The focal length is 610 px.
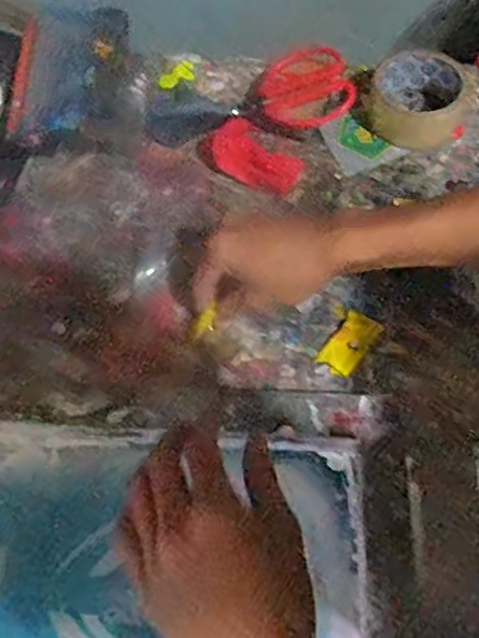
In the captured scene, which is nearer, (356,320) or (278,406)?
(278,406)

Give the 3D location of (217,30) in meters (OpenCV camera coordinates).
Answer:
(-0.037, -0.481, 0.949)

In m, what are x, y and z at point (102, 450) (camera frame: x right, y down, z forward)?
(-0.101, 0.094, 0.473)

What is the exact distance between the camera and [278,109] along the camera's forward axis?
1.846 ft

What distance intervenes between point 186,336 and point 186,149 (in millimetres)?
195

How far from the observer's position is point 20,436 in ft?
1.565

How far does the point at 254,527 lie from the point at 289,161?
0.346 m

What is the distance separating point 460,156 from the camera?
55.4cm

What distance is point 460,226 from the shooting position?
40.6 centimetres

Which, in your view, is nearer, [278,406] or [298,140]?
[278,406]

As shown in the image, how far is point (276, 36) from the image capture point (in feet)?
3.109

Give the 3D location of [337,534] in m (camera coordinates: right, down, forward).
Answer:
(0.067, 0.143, 0.442)

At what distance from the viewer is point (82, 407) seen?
44.3 centimetres

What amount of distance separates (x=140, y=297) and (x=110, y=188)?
4.95 inches

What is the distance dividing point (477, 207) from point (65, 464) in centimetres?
34.7

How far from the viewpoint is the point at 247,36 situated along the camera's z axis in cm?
95.6

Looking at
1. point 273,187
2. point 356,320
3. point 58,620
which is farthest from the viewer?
point 273,187

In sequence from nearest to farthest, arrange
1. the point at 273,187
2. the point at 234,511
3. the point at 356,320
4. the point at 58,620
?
the point at 234,511, the point at 58,620, the point at 356,320, the point at 273,187

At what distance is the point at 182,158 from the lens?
579 mm

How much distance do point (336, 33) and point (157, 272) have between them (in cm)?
63.3

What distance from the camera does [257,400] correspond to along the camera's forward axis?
441 mm

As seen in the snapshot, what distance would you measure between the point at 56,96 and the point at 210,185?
16.1 centimetres

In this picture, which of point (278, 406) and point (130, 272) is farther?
point (130, 272)
